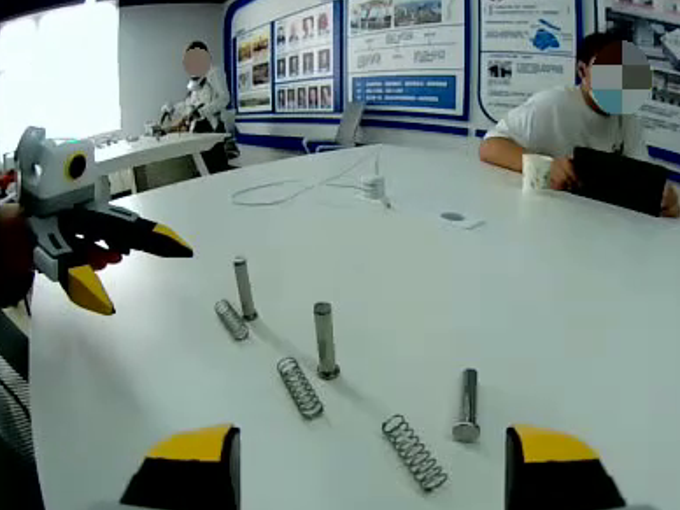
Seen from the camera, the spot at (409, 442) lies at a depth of 20cm.
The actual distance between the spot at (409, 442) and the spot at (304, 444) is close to 6cm.
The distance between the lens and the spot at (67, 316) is 33cm.
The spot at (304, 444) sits 20cm from the camera.
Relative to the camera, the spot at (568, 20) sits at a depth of 146cm.
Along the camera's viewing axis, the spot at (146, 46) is 365cm out.
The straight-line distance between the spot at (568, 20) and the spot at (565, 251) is 192cm.
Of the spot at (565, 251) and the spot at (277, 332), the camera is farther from the spot at (565, 251).
